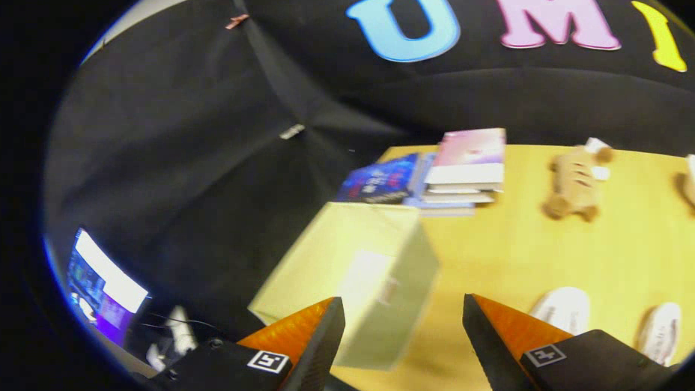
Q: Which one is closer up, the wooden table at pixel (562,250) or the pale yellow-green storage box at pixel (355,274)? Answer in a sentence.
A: That would be the wooden table.
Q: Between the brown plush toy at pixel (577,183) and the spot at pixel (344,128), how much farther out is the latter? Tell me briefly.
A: About 68.6 centimeters further away.
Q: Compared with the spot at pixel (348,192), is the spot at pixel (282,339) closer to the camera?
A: yes
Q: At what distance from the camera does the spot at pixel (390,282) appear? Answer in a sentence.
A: The depth is 28.9 centimeters.
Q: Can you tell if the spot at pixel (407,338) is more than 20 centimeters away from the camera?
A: yes
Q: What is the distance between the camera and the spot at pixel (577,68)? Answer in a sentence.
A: It's 33.4 centimeters away.
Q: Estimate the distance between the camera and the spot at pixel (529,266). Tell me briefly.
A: Roughly 32.3 centimeters.
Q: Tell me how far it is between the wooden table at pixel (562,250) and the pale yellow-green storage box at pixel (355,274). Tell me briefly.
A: ~42.5 centimeters
